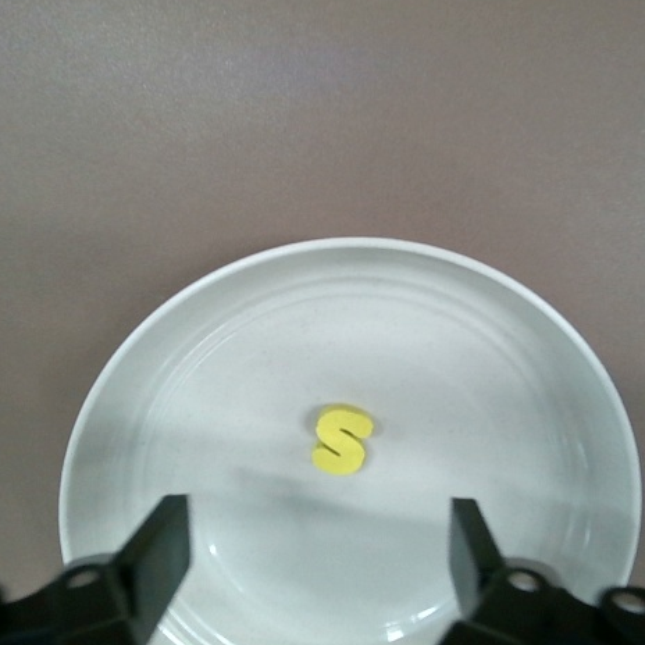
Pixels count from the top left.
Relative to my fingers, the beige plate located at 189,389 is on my left.
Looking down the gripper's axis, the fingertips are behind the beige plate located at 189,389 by 2.9 centimetres.
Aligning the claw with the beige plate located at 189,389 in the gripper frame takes 4.8 centimetres left and 3.3 centimetres up.
